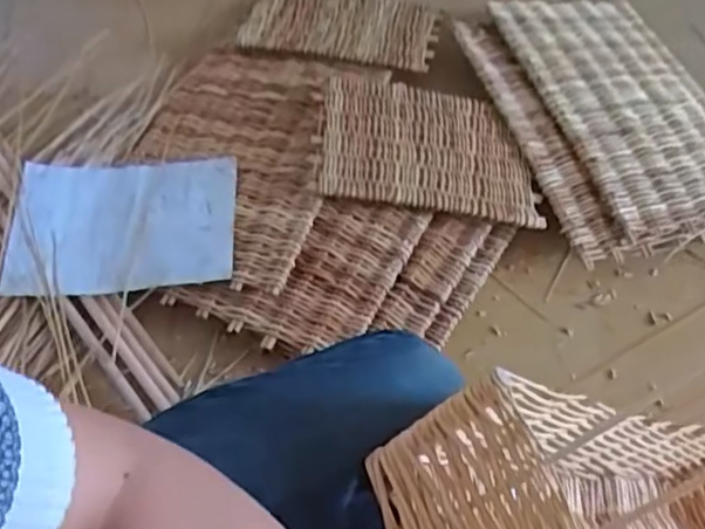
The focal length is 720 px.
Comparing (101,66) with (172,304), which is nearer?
(172,304)

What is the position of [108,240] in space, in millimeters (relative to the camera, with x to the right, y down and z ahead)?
(-342, -34, 1007)

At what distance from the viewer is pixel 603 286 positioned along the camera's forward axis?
1.03 metres

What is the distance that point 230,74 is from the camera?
3.956 feet

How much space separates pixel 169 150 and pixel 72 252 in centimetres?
22.1

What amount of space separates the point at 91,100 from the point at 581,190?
0.79 metres

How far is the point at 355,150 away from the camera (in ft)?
3.42

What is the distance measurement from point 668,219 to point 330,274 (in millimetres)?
497

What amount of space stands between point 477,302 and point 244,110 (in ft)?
1.55

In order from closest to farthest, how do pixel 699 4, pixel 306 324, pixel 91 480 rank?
pixel 91 480 → pixel 306 324 → pixel 699 4

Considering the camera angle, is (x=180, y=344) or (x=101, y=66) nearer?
(x=180, y=344)

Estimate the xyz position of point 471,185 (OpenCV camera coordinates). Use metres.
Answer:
(0.173, -0.115, 1.050)

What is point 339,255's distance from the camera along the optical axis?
38.82 inches

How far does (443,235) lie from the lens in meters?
1.03

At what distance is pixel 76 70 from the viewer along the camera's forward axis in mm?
1274

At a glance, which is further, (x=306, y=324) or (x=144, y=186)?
(x=144, y=186)

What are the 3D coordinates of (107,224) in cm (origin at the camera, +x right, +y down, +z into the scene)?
(-34.6, -5.7, 101.5)

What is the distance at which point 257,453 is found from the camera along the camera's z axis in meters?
0.54

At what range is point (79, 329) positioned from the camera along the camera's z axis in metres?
0.95

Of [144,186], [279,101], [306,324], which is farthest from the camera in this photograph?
[279,101]

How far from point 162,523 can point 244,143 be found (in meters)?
0.83

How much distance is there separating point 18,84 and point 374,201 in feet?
2.35

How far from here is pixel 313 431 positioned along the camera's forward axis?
54.0cm
